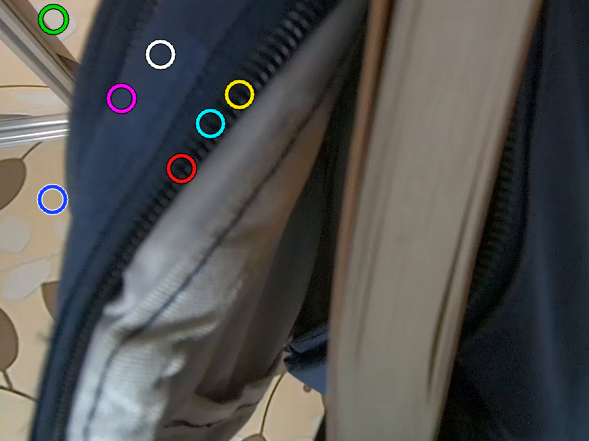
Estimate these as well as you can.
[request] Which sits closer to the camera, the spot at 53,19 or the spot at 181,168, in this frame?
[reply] the spot at 181,168
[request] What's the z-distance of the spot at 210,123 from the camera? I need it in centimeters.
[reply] 6.6 centimeters
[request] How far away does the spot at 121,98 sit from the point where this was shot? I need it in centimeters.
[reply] 7.5 centimeters
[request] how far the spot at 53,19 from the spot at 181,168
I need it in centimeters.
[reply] 64.9 centimeters
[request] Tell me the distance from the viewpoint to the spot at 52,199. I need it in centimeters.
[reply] 82.7 centimeters
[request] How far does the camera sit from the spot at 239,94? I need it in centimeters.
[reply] 6.3 centimeters
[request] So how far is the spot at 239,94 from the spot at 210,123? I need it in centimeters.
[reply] 0.7 centimeters
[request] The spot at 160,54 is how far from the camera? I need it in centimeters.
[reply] 6.8 centimeters
